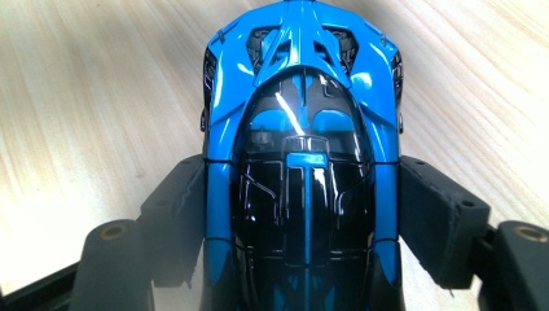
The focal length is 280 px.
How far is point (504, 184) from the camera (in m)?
0.147
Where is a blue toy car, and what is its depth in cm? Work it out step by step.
Pixel: (302, 122)
Edges: (203, 154), (397, 156)
Size in pixels = sqrt((397 - 203)**2 + (156 - 154)**2) = 194 px
Physical size ~ 5.6 cm
Depth = focal length * physical size / size in pixels = 280 * 5.6 / 194 = 8.1 cm
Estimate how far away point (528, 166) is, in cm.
15.0
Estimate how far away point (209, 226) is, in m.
0.079
